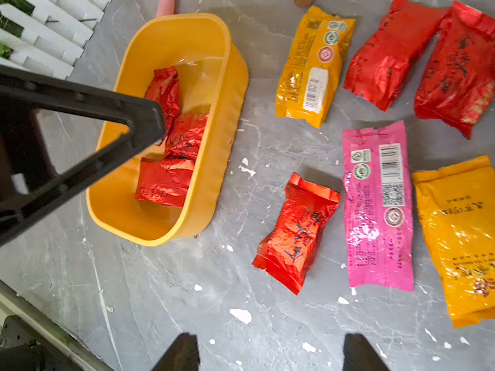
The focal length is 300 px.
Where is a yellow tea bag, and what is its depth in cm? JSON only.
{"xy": [469, 234], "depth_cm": 21.7}
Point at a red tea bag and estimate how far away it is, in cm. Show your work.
Pixel: (287, 250)
Edges: (276, 225), (319, 244)
Size in the image = √((319 − 276)² + (244 − 225)²) = 47 px
True size ≈ 4.3 cm
Distance from the camera = focal length × true size ÷ size in the image = 300 × 4.3 ÷ 47 = 27.4 cm
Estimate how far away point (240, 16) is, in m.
0.40
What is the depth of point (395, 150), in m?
0.25
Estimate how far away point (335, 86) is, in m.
0.31
